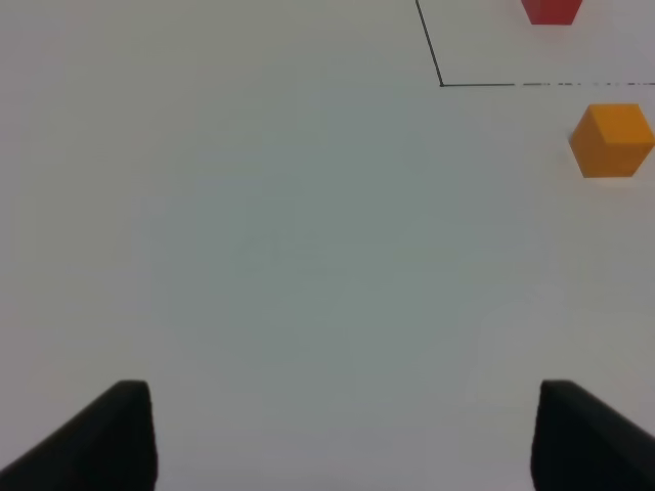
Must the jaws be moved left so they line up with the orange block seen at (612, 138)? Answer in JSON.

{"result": false}

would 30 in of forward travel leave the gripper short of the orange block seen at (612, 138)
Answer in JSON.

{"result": false}

